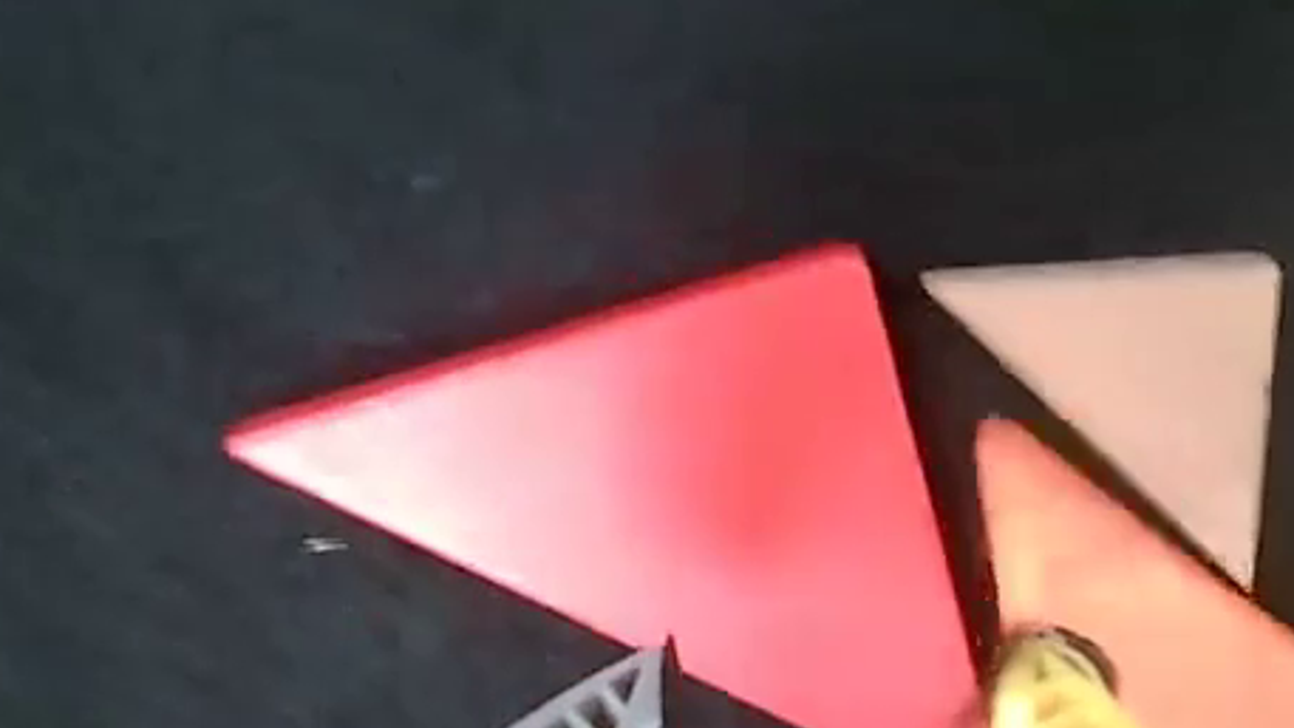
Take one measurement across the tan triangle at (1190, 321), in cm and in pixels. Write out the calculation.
Real size ≈ 2.4 cm
Endpoints: (1083, 434), (1253, 256)
Size in the image = √((1253 − 1083)² + (434 − 256)²) = 246 px
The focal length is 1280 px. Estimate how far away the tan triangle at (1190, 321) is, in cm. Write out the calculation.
Distance = focal length × real size / size in the image = 1280 × 2.4 / 246 = 12.5 cm
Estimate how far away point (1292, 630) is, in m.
0.15
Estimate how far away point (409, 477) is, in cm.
13.1
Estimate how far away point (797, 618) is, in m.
0.14
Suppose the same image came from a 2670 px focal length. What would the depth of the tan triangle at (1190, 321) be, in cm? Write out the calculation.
Distance = focal length × real size / size in the image = 2670 × 2.4 / 246 = 26.0 cm
